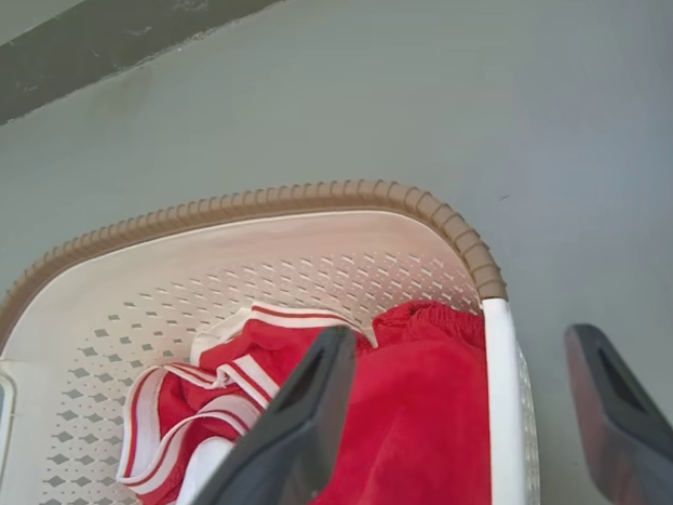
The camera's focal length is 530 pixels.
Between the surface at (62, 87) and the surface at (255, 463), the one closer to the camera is the surface at (255, 463).
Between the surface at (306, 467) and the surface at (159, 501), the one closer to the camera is the surface at (306, 467).
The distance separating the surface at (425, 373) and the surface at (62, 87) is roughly 50.5 cm.
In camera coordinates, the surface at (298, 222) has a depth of 22.3 cm.
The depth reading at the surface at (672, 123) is 26.1 cm.
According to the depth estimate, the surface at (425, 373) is 19.5 cm from the camera.
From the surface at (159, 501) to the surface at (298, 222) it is 17.1 cm.
